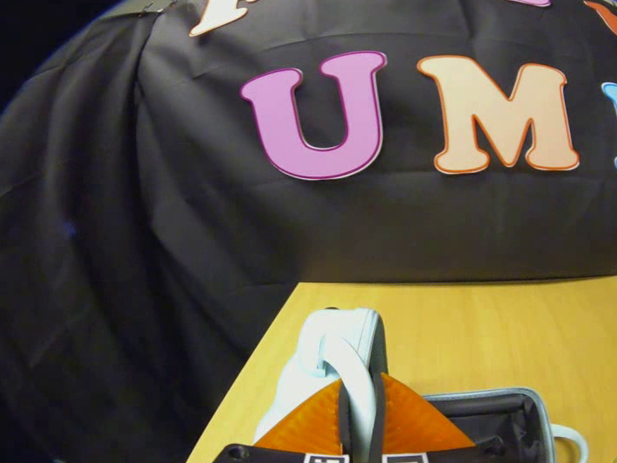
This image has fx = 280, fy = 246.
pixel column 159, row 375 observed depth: 0.61 meters
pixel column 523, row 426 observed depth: 0.21 meters
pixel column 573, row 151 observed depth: 0.36 meters
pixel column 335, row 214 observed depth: 0.63 meters
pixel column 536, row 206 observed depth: 0.45 meters
